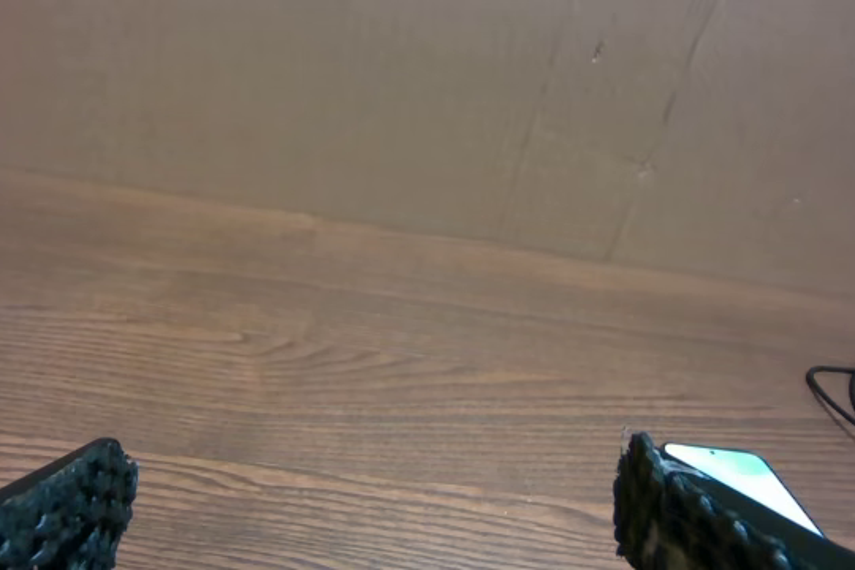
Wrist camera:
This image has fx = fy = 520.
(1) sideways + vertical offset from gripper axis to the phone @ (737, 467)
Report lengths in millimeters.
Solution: right by 242 mm, down by 192 mm
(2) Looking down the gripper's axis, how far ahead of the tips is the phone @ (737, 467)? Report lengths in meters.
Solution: approximately 0.187 m
